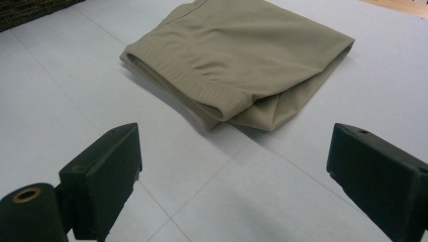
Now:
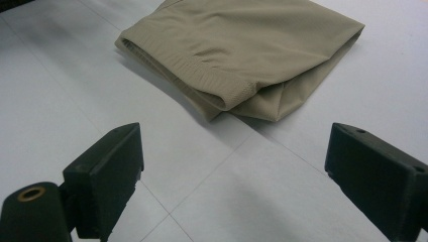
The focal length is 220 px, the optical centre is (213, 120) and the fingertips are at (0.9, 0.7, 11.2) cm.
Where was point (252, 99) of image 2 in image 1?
[249, 110]
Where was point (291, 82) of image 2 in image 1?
[285, 93]
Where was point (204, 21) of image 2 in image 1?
[204, 36]
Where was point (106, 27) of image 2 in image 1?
[111, 41]
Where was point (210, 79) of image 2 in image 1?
[209, 92]
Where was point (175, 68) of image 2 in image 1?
[176, 81]
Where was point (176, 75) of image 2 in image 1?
[177, 87]
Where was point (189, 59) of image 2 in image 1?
[189, 73]
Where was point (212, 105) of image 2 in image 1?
[211, 116]
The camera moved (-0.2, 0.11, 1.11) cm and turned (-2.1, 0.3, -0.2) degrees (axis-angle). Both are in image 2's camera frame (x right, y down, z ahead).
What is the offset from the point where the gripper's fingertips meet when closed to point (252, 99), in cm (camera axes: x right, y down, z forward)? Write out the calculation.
Same point in image 1: (249, 110)
Lens distortion: small
With the camera's turn undone = (249, 110) rotated by (2.1, -0.3, 0.2) degrees = (248, 102)
Shift in x = 248 - 252 = -4 px, too small to triangulate
Depth by eye ~ 16.5 cm
Right of the camera = (x - centre x) * depth / focal length = (252 - 213) * 16.5 / 220 = 2.9 cm
Down from the camera = (y - centre y) * depth / focal length = (99 - 120) * 16.5 / 220 = -1.6 cm
From the fingertips = (right, down, depth) - fingertips = (2.9, -1.6, 16.5) - (0.9, 0.7, 11.2) = (2.0, -2.3, 5.3) cm
Is that point where the fingertips would close? no
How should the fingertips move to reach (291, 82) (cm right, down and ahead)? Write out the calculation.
Same point in image 1: (285, 93)
Lens distortion: small
With the camera's turn undone = (285, 93) rotated by (2.1, -0.3, 0.2) degrees = (284, 85)
Shift in x = 284 - 291 = -7 px, too small to triangulate
Depth by eye ~ 19.6 cm
Right of the camera = (x - centre x) * depth / focal length = (291 - 213) * 19.6 / 220 = 6.9 cm
Down from the camera = (y - centre y) * depth / focal length = (82 - 120) * 19.6 / 220 = -3.4 cm
From the fingertips = (right, down, depth) - fingertips = (6.9, -3.4, 19.6) - (0.9, 0.7, 11.2) = (6.0, -4.1, 8.4) cm
Is that point where the fingertips would close? no
